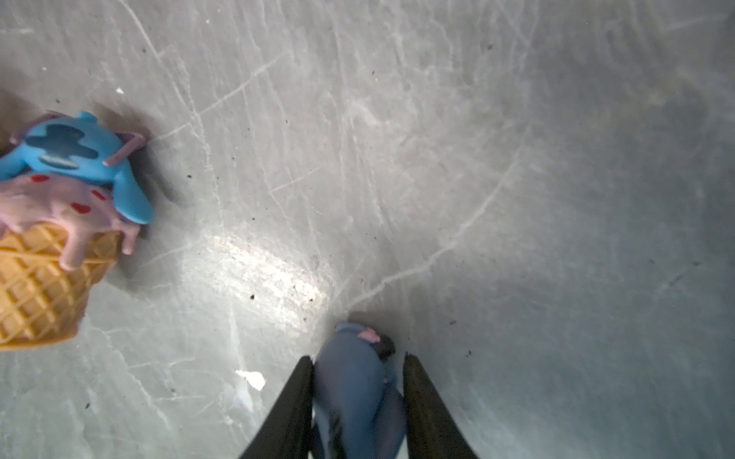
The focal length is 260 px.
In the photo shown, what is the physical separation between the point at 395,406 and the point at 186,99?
0.134 metres

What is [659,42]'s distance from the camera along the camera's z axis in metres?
0.088

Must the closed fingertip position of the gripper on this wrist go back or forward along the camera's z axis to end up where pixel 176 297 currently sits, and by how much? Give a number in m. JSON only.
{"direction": "forward", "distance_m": 0.019}

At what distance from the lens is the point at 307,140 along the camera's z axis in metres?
0.102

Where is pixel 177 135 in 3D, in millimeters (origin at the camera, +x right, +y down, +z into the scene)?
(-75, -34, 107)

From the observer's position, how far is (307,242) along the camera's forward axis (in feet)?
0.347

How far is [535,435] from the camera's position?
10.3cm

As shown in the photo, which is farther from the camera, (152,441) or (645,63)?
(152,441)

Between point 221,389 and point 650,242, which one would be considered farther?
point 221,389

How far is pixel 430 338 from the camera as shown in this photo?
0.341 feet

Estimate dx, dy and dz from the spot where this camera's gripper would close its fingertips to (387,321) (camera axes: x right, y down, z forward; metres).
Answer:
(0.013, -0.012, 0.011)

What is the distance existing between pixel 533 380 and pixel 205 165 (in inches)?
6.11

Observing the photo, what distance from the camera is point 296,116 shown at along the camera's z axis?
0.102 m

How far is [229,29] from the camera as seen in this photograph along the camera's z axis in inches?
4.00

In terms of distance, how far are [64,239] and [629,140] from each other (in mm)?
196

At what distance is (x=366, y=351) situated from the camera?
9.0 centimetres

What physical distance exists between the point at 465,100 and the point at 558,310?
83mm

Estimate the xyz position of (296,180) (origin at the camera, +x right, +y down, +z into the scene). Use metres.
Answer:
(-0.025, -0.016, 0.104)

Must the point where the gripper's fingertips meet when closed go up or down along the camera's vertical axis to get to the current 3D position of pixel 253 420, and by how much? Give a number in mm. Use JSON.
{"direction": "down", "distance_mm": 32}

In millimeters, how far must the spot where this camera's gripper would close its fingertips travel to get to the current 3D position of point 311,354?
24

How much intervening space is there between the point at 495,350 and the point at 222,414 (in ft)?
0.397

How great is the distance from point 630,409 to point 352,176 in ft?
0.446

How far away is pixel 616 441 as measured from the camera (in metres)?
0.100

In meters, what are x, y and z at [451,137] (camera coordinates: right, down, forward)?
(0.035, -0.030, 0.097)
